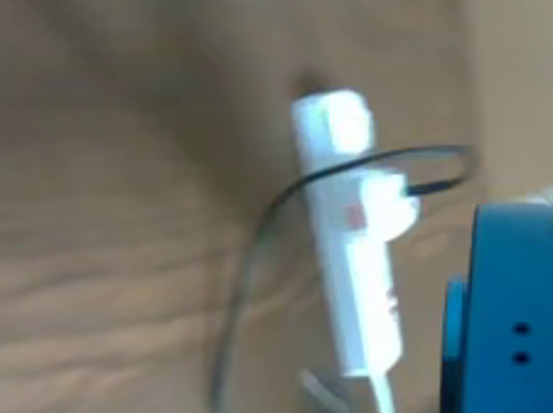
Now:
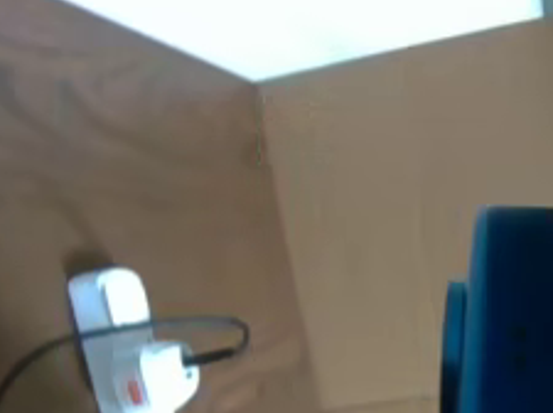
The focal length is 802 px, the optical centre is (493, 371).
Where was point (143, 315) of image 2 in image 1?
[364, 141]
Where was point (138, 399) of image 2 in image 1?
[357, 224]
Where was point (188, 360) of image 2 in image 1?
[408, 190]
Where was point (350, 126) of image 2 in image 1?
out of view
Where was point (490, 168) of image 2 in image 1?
out of view
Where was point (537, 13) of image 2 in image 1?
out of view
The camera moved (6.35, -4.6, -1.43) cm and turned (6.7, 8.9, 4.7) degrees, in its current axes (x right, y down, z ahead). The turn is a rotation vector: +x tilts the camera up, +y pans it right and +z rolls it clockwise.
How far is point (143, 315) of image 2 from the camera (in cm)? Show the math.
Same point in image 1: (364, 141)
Lens distortion: small
With the camera's turn undone = (364, 141) rotated by (-6.7, -8.9, -4.7) degrees = (222, 249)
Disparity in x = 222 - 143 = 79 px
Pixels from centre = 222 - 493 = -271 px
Depth = (focal length * move right - pixels from centre * move ahead) / disparity = (802 * 6.35 - (-271) * (-1.43)) / 79 = (5092.7 - 387.53) / 79 = 4705.17 / 79 = 59.6 cm
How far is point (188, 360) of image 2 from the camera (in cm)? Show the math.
Same point in image 1: (408, 190)
Lens distortion: small
With the camera's turn undone = (408, 190) rotated by (-6.7, -8.9, -4.7) degrees = (271, 295)
Disparity in x = 271 - 188 = 83 px
Pixels from centre = 271 - 493 = -222 px
Depth = (focal length * move right - pixels from centre * move ahead) / disparity = (802 * 6.35 - (-222) * (-1.43)) / 83 = (5092.7 - 317.46) / 83 = 4775.24 / 83 = 57.5 cm
